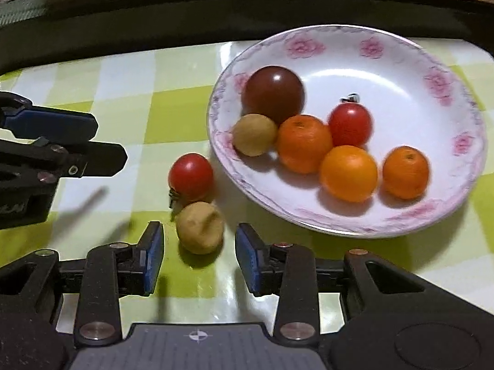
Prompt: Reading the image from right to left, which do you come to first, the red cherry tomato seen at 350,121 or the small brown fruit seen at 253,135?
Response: The red cherry tomato

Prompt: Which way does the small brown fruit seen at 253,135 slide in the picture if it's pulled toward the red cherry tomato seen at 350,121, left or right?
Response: Right

